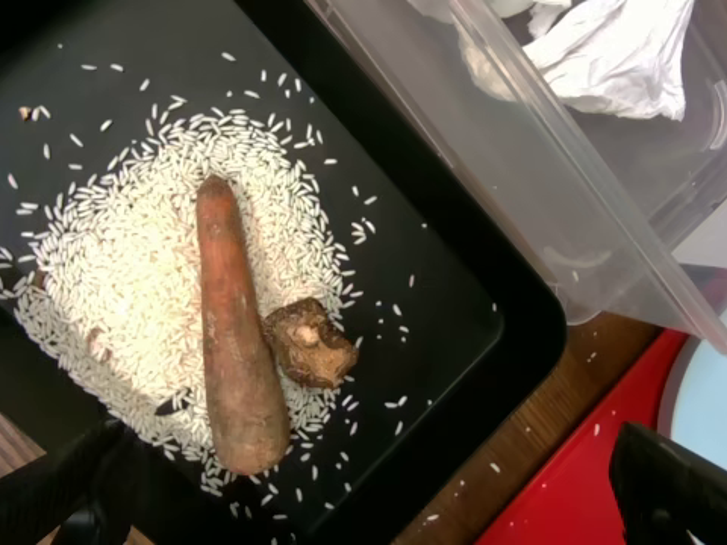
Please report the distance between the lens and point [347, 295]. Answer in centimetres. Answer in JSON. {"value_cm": 23.8}
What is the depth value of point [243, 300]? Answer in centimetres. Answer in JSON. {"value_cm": 20.6}
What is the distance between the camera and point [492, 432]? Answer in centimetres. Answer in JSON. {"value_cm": 21.2}
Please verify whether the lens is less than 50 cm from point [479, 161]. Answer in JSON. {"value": true}
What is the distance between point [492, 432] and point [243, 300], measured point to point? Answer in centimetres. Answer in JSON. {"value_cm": 12.1}
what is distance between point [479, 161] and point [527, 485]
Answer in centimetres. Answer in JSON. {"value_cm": 17.4}
